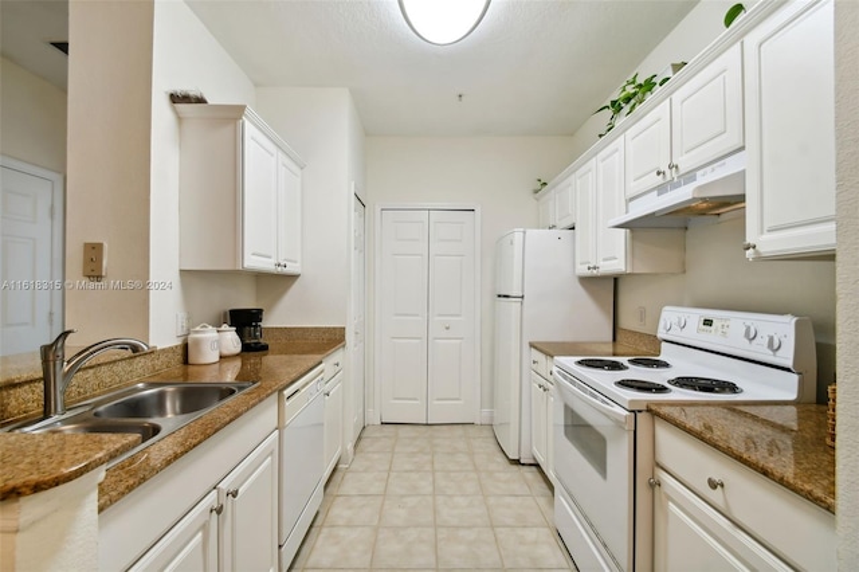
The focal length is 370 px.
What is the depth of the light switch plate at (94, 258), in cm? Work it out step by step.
Opposite edges: (94, 241), (94, 278)
Physical size ~ 16.1 cm
Size in the image = 278 - 241 = 37 px
Distance from the camera = focal length * physical size / size in the image = 370 * 16.1 / 37 = 161.0 cm
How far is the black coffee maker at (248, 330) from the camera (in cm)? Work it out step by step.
Opposite edges: (248, 308), (248, 352)
Physical size ~ 27.6 cm
Size in the image = 352 - 308 = 44 px
Distance from the camera = focal length * physical size / size in the image = 370 * 27.6 / 44 = 232.1 cm
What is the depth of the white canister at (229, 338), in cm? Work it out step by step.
Opposite edges: (226, 323), (226, 357)
Physical size ~ 19.1 cm
Size in the image = 357 - 323 = 34 px
Distance from the camera = focal length * physical size / size in the image = 370 * 19.1 / 34 = 207.9 cm
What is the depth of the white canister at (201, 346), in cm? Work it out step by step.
Opposite edges: (203, 323), (203, 364)
Physical size ~ 21.0 cm
Size in the image = 364 - 323 = 41 px
Distance from the camera = focal length * physical size / size in the image = 370 * 21.0 / 41 = 189.5 cm
